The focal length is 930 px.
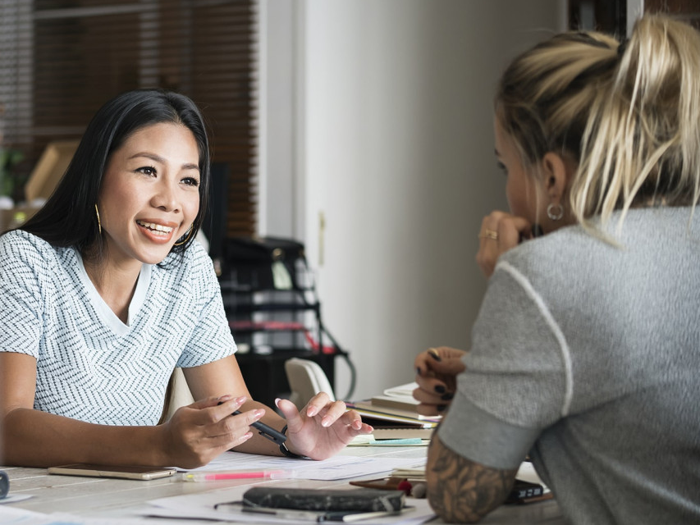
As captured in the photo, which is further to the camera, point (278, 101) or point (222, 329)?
point (278, 101)

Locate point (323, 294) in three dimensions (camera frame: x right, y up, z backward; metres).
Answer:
(-0.12, -0.15, -4.37)

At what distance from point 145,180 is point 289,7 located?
306cm

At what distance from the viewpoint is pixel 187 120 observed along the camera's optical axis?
5.75ft

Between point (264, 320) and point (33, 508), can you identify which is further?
point (264, 320)

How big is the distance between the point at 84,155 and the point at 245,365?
6.55 ft

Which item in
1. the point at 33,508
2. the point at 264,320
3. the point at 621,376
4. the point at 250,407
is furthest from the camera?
the point at 264,320

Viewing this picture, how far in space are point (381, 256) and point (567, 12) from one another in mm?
1370

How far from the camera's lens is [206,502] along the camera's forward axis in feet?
3.43

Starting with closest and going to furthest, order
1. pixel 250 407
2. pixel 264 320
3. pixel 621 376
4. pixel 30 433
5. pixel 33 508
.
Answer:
1. pixel 621 376
2. pixel 33 508
3. pixel 30 433
4. pixel 250 407
5. pixel 264 320

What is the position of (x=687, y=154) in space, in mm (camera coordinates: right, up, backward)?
(328, 105, -914)

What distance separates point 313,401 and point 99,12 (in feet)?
13.5

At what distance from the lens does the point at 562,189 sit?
95 centimetres

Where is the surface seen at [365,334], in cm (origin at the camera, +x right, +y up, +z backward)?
(7, -34, -441)

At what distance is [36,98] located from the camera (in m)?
5.10

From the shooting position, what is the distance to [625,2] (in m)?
3.15

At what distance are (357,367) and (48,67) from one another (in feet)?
7.92

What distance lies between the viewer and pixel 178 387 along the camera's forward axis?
1.83 meters

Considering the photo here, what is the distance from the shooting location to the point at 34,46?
16.7ft

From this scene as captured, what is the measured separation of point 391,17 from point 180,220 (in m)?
2.93

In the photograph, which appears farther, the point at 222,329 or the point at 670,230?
the point at 222,329

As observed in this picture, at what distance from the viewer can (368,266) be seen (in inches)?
173

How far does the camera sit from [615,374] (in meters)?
0.84
